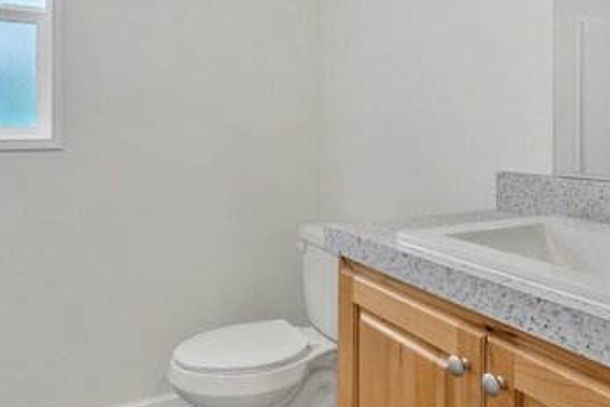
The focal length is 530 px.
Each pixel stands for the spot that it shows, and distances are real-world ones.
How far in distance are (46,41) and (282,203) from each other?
1.16 metres

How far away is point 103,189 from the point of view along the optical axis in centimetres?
202

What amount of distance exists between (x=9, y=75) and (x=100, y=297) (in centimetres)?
91

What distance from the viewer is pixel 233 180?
88.7 inches

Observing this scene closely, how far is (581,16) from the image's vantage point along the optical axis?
1.30m

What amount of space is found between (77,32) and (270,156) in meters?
0.92

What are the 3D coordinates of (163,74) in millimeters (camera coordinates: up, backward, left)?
(524, -2064, 571)

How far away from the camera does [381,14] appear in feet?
6.47

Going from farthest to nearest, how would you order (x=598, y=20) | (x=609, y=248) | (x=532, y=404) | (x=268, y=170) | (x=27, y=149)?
(x=268, y=170)
(x=27, y=149)
(x=598, y=20)
(x=609, y=248)
(x=532, y=404)

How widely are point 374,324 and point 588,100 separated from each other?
80 centimetres

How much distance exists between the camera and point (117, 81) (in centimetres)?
199

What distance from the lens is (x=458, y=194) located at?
170 cm

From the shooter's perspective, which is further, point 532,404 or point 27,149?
point 27,149

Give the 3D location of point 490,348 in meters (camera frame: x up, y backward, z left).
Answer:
(-0.21, -0.82, -0.28)

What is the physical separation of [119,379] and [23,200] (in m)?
0.79

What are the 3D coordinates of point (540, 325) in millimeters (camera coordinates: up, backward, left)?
(-158, -726, -311)

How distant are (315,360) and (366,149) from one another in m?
0.82

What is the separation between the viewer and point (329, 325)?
1990mm

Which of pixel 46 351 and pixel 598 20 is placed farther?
pixel 46 351

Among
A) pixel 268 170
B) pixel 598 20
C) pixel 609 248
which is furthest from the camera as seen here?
pixel 268 170

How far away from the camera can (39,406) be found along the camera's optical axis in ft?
6.60

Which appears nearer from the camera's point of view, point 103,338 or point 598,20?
point 598,20

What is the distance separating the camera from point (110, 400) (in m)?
2.12
